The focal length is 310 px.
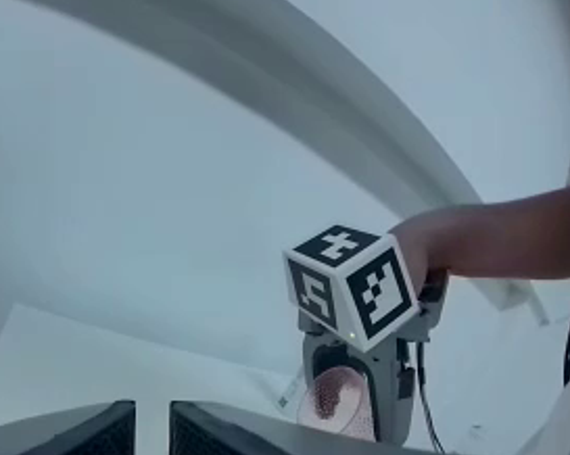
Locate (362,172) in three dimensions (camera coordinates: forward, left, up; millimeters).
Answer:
(919, -215, 151)

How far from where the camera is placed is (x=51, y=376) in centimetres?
34.4

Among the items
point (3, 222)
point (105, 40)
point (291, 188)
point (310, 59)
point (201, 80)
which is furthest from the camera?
point (291, 188)

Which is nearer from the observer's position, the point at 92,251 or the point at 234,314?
the point at 92,251

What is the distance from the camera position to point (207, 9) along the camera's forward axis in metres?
0.604

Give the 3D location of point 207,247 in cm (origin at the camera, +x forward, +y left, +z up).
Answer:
(70.5, 17.1, -4.5)

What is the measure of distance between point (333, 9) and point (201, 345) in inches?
31.74

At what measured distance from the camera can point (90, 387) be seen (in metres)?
0.381

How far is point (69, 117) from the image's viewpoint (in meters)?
0.492

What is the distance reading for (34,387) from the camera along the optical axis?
30.4 cm

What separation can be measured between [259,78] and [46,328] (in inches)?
27.55

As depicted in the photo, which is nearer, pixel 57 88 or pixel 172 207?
pixel 57 88

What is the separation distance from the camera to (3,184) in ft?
1.430

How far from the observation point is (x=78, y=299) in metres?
0.557

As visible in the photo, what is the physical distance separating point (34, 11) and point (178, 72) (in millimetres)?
319

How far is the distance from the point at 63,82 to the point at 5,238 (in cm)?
34.2

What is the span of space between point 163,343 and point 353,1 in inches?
34.40

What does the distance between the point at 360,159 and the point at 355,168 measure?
27mm

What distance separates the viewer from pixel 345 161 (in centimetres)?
87.9

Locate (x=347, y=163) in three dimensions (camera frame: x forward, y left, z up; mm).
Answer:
(884, -169, 168)

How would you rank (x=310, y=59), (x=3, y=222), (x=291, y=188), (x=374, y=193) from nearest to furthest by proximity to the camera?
(x=3, y=222)
(x=310, y=59)
(x=291, y=188)
(x=374, y=193)

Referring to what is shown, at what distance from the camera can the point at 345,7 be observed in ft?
2.014
